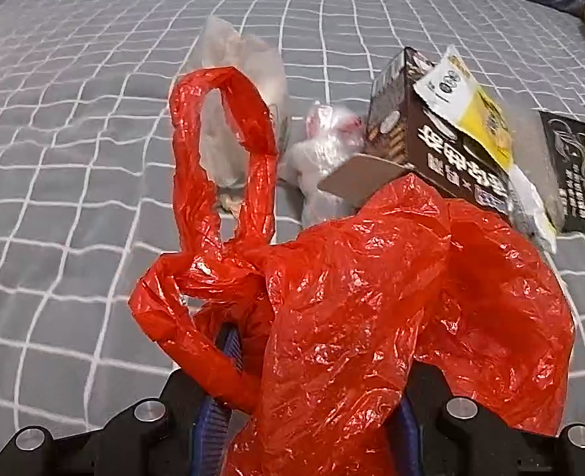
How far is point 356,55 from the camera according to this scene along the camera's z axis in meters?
0.427

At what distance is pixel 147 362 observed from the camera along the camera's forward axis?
0.640ft

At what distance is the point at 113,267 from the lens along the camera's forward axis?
0.230 meters

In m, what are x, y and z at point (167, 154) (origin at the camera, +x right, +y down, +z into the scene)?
(-0.094, -0.062, 0.294)

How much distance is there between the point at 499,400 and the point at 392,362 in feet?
0.129

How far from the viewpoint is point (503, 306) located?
3.95 inches

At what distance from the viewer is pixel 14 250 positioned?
0.235 m

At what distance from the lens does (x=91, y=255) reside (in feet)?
0.778

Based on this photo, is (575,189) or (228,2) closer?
(575,189)

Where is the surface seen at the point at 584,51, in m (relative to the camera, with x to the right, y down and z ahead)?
(0.553, -0.357, 0.574)

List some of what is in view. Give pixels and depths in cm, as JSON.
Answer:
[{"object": "crumpled red plastic bag", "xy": [374, 352], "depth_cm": 8.1}]

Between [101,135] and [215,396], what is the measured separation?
296 millimetres

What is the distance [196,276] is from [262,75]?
0.187m

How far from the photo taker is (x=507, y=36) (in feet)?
1.798

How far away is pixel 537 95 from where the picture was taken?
40.5cm

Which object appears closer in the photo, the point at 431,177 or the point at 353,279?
the point at 353,279

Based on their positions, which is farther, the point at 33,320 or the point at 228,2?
the point at 228,2
